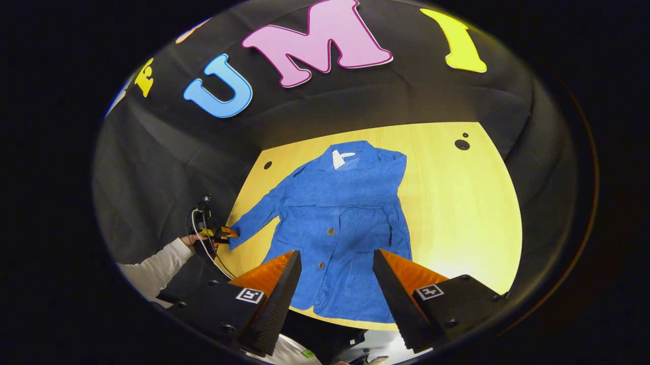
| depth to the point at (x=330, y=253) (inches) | 15.4 |
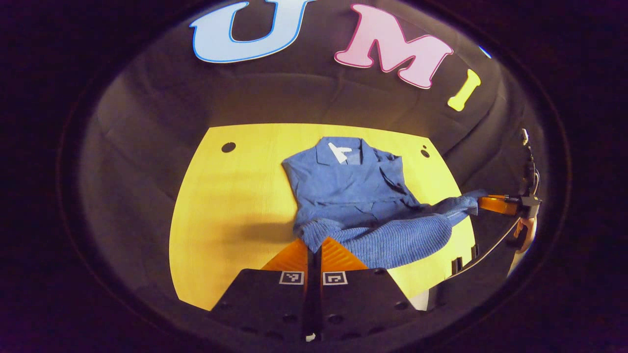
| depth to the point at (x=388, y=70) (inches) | 13.1 |
